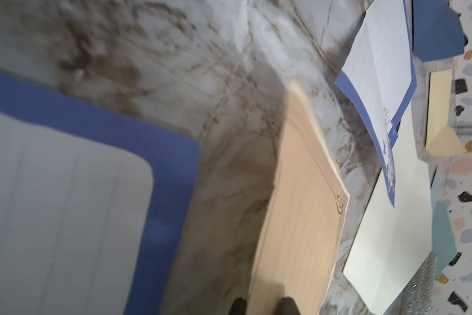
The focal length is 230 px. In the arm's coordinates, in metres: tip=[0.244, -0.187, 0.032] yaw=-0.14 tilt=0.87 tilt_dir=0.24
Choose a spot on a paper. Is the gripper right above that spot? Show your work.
Paper: at (390, 249)
Spot straight below the gripper: (232, 287)
Gap right in the image ≈ 0.251 m
Gap up in the image ≈ -0.072 m, ignoring height (the point only appears above the landing spot because of the viewpoint)
Image right, in the arm's axes = (cos(yaw), sin(yaw)) = (cos(-0.14), sin(-0.14)) = (0.990, -0.140)
Image up, in the arm's axes = (-sin(yaw), cos(yaw)) = (0.140, 0.990)
Move = gap right × image right + gap up × image up = 0.251 × (0.990, -0.140) + (-0.072) × (0.140, 0.990) = (0.238, -0.106) m
Goal = tip + move = (0.244, -0.187) + (0.238, -0.106) = (0.482, -0.293) m
Length of the move = √(0.238² + (-0.106)²) = 0.261 m
Lined up (within 0.02 m)? 0.261 ≥ 0.02, so no
